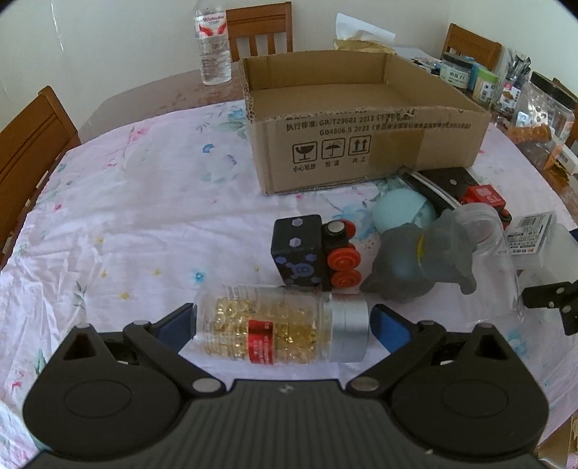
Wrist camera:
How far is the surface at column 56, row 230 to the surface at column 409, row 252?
14.0 in
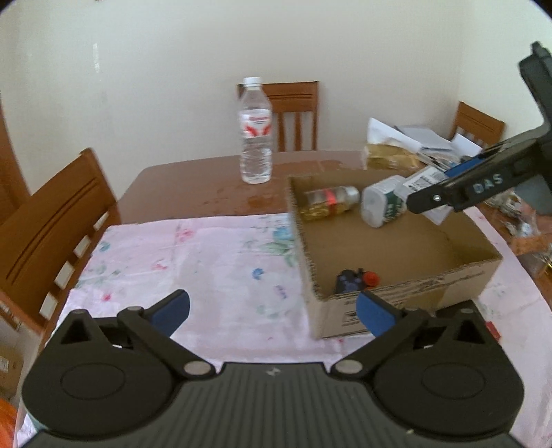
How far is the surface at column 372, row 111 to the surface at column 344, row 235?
45.3 in
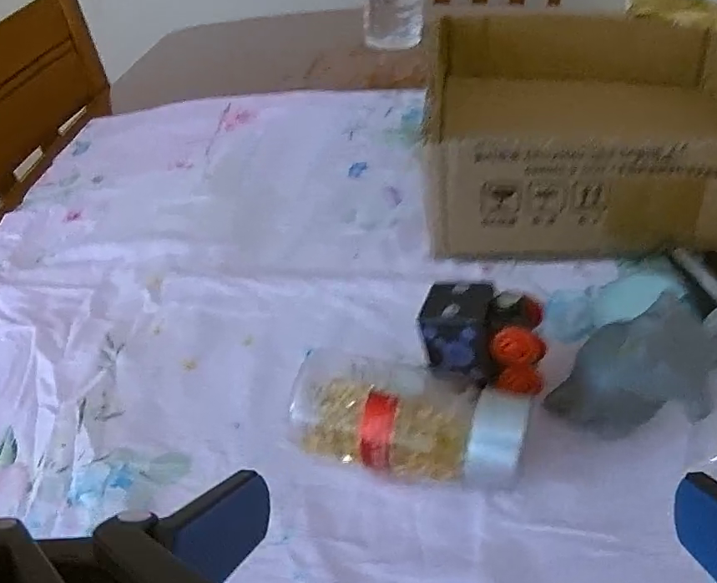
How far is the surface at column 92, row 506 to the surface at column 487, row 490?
7.0 in
